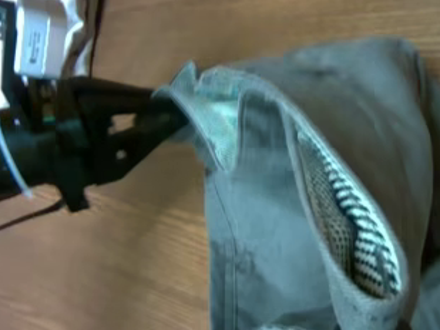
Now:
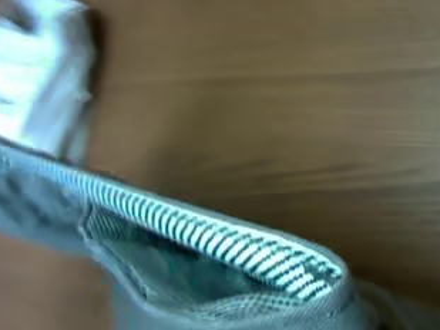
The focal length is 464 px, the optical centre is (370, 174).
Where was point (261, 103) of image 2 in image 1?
[281, 14]
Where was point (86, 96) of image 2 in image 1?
[85, 28]
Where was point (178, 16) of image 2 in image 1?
out of view
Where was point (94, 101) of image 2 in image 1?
[95, 37]
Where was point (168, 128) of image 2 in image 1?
[173, 58]
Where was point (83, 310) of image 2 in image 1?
[87, 279]
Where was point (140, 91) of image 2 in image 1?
[142, 16]
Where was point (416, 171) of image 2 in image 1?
out of view
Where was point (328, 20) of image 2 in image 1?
out of view
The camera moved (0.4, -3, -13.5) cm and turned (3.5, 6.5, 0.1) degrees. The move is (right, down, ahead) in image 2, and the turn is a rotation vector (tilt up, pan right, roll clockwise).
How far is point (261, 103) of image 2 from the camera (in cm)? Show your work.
Same point in image 1: (281, 14)
Lens distortion: small
With the camera's turn undone = (281, 14) rotated by (-3.5, -6.5, -0.1) degrees = (227, 41)
Shift in y = 41 - 103 = -62 px
Pixels from centre = 41 - 174 = -133 px
Depth = (focal length * move down - pixels from centre * move ahead) / shift = (464 * (-3) - (-133) * (-13.5)) / (-62) = (-1392 - 1795.5) / (-62) = -3187.5 / (-62) = 51.4 cm
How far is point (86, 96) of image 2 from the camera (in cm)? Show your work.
Same point in image 1: (85, 28)
Lens distortion: small
With the camera's turn undone = (85, 28) rotated by (-3.5, -6.5, -0.1) degrees = (13, 49)
Shift in x = 13 - 86 = -73 px
Pixels from centre = 13 - 370 = -357 px
Depth = (focal length * move right - pixels from centre * move ahead) / shift = (464 * 0.4 - (-357) * (-13.5)) / (-73) = (185.6 - 4819.5) / (-73) = -4633.9 / (-73) = 63.5 cm
